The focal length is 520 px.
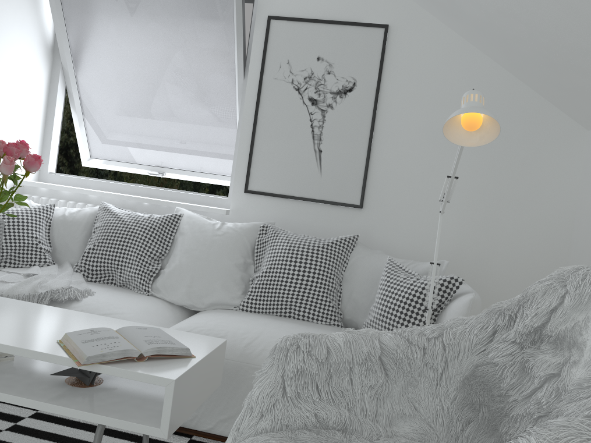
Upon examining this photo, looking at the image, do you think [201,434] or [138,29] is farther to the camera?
[138,29]

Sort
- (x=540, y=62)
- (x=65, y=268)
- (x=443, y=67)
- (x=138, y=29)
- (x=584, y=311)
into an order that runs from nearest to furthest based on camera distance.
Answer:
(x=584, y=311) → (x=540, y=62) → (x=65, y=268) → (x=443, y=67) → (x=138, y=29)

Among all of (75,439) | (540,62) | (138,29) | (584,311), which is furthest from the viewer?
(138,29)

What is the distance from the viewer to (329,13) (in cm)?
304

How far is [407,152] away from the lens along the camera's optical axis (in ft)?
9.76

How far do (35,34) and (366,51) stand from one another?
212cm

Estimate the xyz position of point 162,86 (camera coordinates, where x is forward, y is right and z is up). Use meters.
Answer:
(3.46, -0.89, 0.91)

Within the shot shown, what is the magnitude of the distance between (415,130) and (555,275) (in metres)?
1.81

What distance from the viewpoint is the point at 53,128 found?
11.6 ft

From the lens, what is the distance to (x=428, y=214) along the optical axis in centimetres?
296

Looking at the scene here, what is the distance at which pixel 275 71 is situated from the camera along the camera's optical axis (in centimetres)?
310

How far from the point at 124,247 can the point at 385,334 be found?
173cm

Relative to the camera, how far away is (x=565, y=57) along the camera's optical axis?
230 cm

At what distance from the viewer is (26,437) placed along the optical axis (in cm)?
195

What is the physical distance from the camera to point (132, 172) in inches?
151

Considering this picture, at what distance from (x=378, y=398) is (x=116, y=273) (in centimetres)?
181

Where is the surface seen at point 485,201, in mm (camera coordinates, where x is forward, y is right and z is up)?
(2904, 1067, 111)

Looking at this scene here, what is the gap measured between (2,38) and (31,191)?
0.95 metres

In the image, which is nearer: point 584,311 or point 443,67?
point 584,311

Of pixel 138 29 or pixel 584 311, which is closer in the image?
pixel 584 311

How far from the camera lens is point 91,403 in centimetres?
146

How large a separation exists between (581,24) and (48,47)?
10.3 feet

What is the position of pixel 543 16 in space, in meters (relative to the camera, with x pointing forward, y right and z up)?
(2.14, 1.03, 0.85)
